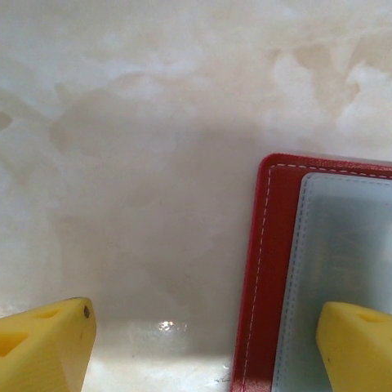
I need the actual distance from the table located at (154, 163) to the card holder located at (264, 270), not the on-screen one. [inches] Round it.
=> 2 in
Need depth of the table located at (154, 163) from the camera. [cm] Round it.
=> 10 cm
